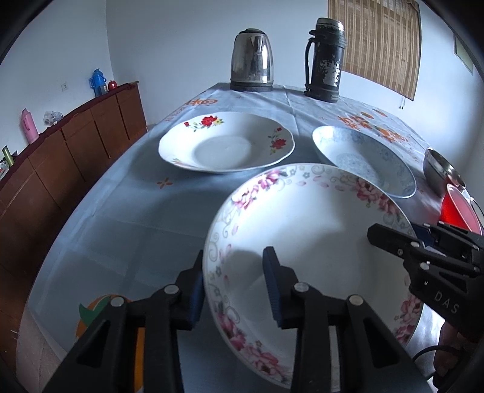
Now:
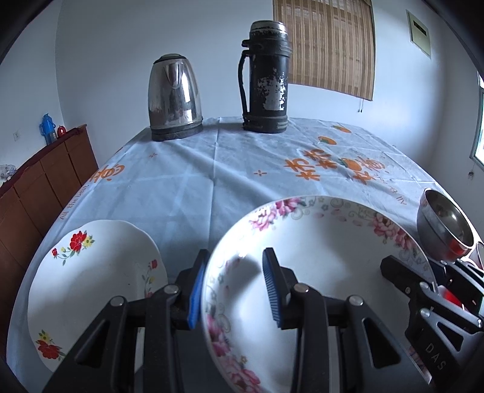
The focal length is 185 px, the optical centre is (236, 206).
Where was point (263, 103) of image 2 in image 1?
[323, 78]
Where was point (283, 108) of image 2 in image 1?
[337, 85]
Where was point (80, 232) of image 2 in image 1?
[211, 116]
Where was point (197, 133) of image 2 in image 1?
[270, 91]
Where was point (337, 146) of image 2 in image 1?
[374, 120]
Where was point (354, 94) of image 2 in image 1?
[398, 91]
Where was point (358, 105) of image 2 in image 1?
[400, 102]
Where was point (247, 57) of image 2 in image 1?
[313, 43]
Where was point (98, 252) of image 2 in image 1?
[227, 128]
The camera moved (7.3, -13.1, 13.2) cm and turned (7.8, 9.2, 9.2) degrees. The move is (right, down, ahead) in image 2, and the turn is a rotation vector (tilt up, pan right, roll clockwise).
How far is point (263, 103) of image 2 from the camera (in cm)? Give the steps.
Same point in image 1: (323, 78)
Lens distortion: too large to triangulate
Depth ≈ 42.7 cm
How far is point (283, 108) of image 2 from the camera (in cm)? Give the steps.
Same point in image 1: (337, 85)
Lens distortion: too large to triangulate
Depth ≈ 44.2 cm
